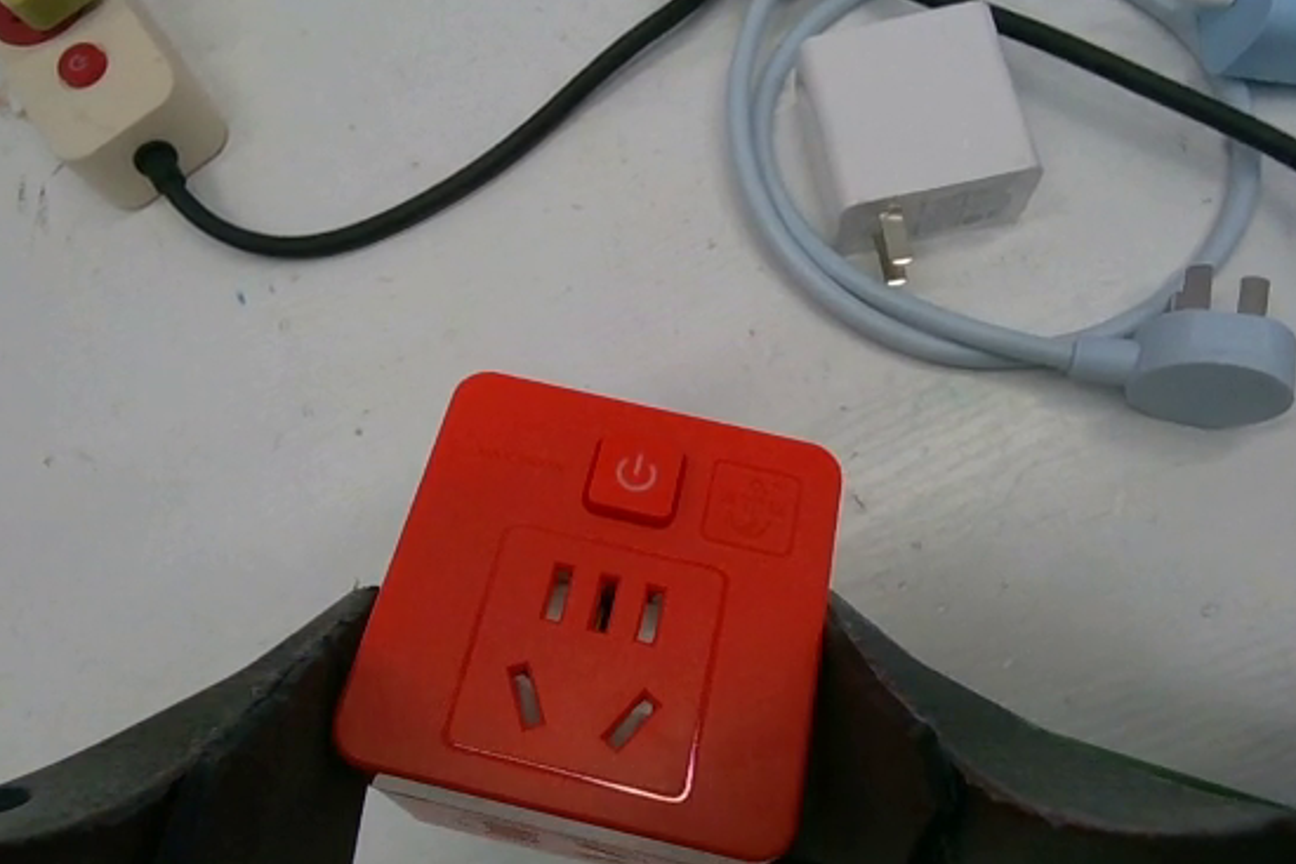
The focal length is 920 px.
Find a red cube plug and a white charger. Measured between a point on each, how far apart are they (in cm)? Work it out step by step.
Red cube plug: at (635, 563), depth ≈ 12.2 cm
White charger: at (920, 128), depth ≈ 24.4 cm
Gap in the image plane ≈ 12.6 cm
Depth gap = 24.4 − 12.2 = 12.2 cm
Straight-line distance = √(gap in the image plane² + depth gap²) = √(12.6² + 12.2²) = 17.5 cm
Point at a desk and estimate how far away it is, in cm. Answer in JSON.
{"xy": [166, 469], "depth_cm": 27.5}
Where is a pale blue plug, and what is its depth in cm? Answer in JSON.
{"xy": [1224, 361], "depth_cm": 21.2}
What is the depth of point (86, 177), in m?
0.284
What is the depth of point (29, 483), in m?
0.279
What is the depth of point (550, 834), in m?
0.131
